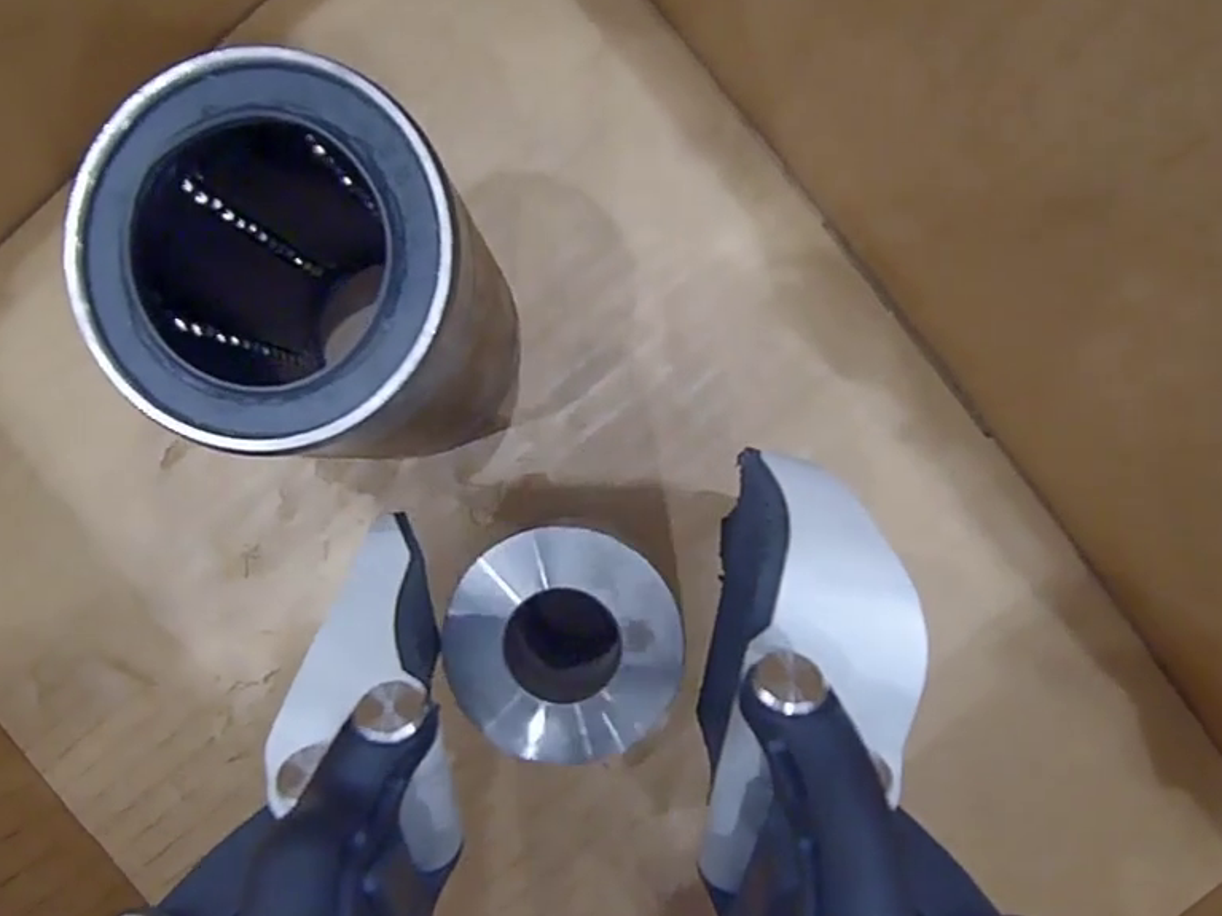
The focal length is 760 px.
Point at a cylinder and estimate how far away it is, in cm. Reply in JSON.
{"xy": [276, 266], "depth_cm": 13.1}
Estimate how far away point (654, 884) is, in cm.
16.6
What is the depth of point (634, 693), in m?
0.11
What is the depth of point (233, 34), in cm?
16.0
